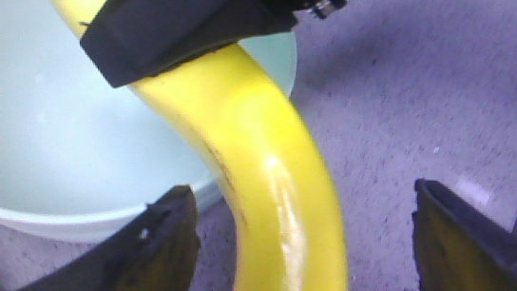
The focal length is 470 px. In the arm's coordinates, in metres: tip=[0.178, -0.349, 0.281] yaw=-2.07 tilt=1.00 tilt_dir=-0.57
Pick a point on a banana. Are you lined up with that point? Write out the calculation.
Banana: pixel (277, 182)
Spot straight below the gripper: (287, 273)
Offset right in the image ~ -0.005 m
Offset up in the image ~ 0.027 m
Image right, in the arm's axes = (cos(yaw), sin(yaw)) = (cos(-2.07), sin(-2.07)) = (-0.479, -0.878)
Image up, in the arm's axes = (-sin(yaw), cos(yaw)) = (0.878, -0.479)
Move = offset right * image right + offset up * image up = -0.005 * (-0.479, -0.878) + 0.027 * (0.878, -0.479) = (0.026, -0.009) m
Target = tip + move = (0.178, -0.349) + (0.026, -0.009) = (0.204, -0.358) m
Length of the move = sqrt(0.026**2 + (-0.009)**2) = 0.028 m
Lined up (within 0.02 m)? 0.028 >= 0.02, so no
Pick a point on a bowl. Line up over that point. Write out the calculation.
Bowl: pixel (57, 125)
Spot straight below the gripper: (287, 273)
Offset right in the image ~ -0.132 m
Offset up in the image ~ 0.121 m
Image right, in the arm's axes = (cos(yaw), sin(yaw)) = (cos(-2.07), sin(-2.07)) = (-0.479, -0.878)
Image up, in the arm's axes = (-sin(yaw), cos(yaw)) = (0.878, -0.479)
Move = offset right * image right + offset up * image up = -0.132 * (-0.479, -0.878) + 0.121 * (0.878, -0.479) = (0.169, 0.058) m
Target = tip + move = (0.178, -0.349) + (0.169, 0.058) = (0.347, -0.291) m
Length of the move = sqrt(0.169**2 + 0.058**2) = 0.179 m
Lined up to begin with (within 0.02 m)? 0.179 >= 0.02, so no
